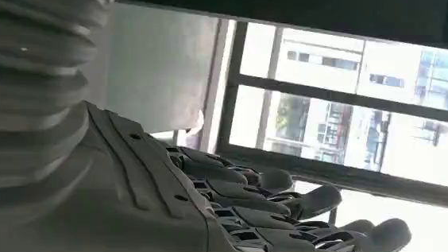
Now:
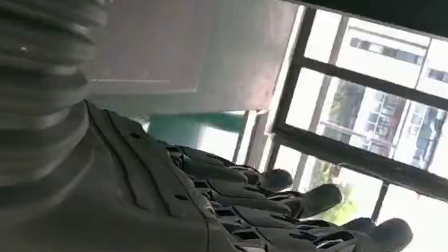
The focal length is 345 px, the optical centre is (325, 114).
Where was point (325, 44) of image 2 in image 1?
[261, 60]
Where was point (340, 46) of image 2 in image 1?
[277, 60]
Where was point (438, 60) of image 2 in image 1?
[374, 64]
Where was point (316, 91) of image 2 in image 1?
[258, 107]
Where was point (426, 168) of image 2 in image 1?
[378, 170]
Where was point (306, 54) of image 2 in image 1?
[242, 71]
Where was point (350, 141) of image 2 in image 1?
[302, 154]
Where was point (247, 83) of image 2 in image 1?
[168, 104]
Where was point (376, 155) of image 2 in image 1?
[328, 164]
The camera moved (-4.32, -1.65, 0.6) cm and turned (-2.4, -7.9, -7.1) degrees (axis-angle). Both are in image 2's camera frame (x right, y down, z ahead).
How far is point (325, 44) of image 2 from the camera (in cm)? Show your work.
Same point in image 1: (261, 60)
Lens distortion: small
Corrected for the turn = (261, 60) rotated by (2.4, 7.9, 7.1) degrees = (317, 41)
Shift in x = 317 - 325 = -8 px, too small to triangulate
Estimated depth ~ 226.0 cm
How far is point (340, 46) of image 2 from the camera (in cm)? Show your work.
Same point in image 1: (277, 60)
Lens distortion: small
Corrected for the turn = (277, 60) rotated by (2.4, 7.9, 7.1) degrees = (332, 43)
Shift in x = 332 - 340 = -8 px, too small to triangulate
Estimated depth ~ 228.5 cm
